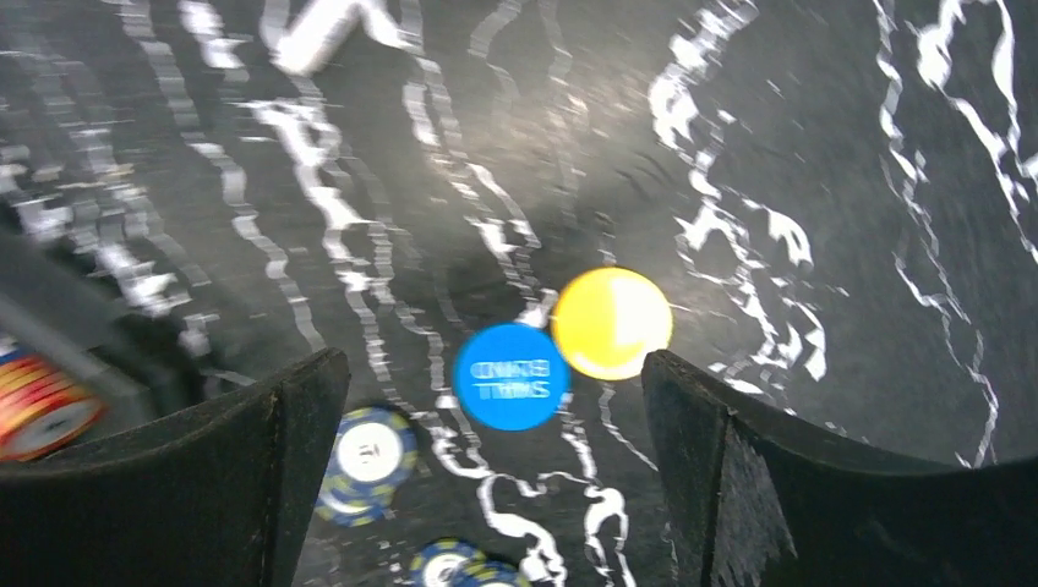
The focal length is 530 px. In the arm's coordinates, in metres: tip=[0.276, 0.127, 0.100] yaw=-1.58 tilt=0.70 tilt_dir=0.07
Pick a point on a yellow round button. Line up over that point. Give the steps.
Yellow round button: pixel (611, 318)
Going straight down, the gripper lands at: (512, 304)
Offset right in the image ≈ 0.044 m
Offset up in the image ≈ -0.006 m
Image right, in the arm's axes = (cos(yaw), sin(yaw)) = (cos(-1.58), sin(-1.58)) = (-0.009, -1.000)
Image up, in the arm's axes = (-sin(yaw), cos(yaw)) = (1.000, -0.009)
Move = offset right * image right + offset up * image up = 0.044 * (-0.009, -1.000) + (-0.006) * (1.000, -0.009) = (-0.006, -0.044) m
New position = tip + move = (0.276, 0.127) + (-0.006, -0.044) = (0.270, 0.083) m
Distance to move = sqrt((-0.006)^2 + (-0.044)^2) = 0.044 m
Lined up to begin with (within 0.02 m)? 0.044 >= 0.02, so no
